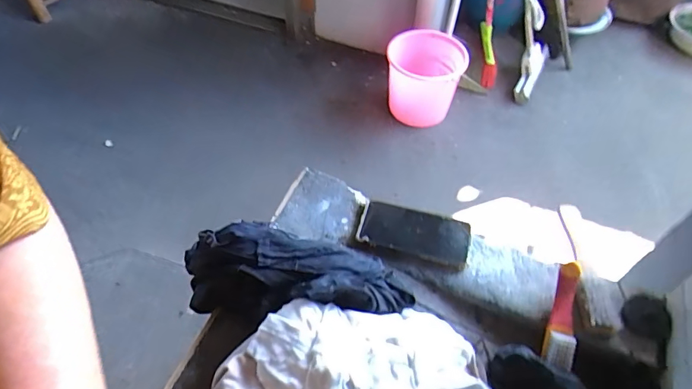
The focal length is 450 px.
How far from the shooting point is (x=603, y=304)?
53.3cm

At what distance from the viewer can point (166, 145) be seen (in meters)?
1.948

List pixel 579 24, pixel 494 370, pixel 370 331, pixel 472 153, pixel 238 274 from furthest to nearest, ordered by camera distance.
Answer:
pixel 579 24
pixel 472 153
pixel 494 370
pixel 238 274
pixel 370 331

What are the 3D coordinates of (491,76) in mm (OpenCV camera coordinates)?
(672, -548, 2076)

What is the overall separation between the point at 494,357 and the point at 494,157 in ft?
4.413

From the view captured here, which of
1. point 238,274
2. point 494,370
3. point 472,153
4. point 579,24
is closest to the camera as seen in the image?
point 238,274

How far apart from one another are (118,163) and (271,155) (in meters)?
0.627

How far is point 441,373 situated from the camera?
44.0 centimetres

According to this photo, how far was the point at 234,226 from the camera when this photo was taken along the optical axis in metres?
0.520

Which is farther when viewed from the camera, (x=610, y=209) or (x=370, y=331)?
(x=610, y=209)

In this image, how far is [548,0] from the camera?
2.110 metres

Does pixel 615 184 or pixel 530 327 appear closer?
pixel 530 327

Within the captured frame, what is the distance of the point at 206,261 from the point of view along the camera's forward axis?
1.707 ft

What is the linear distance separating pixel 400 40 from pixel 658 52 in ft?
4.182

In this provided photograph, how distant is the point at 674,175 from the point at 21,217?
2269mm

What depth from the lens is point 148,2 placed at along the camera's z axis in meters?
2.434

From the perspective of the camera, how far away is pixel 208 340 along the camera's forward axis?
51.3 centimetres

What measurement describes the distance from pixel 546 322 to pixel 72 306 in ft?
1.679

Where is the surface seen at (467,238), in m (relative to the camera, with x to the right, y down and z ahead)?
(0.164, 0.059, 0.602)

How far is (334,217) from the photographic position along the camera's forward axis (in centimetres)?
63.1

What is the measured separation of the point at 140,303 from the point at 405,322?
1090 millimetres

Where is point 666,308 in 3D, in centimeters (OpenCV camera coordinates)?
(38.9, 13.9, 54.4)

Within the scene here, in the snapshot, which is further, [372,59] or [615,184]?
[372,59]
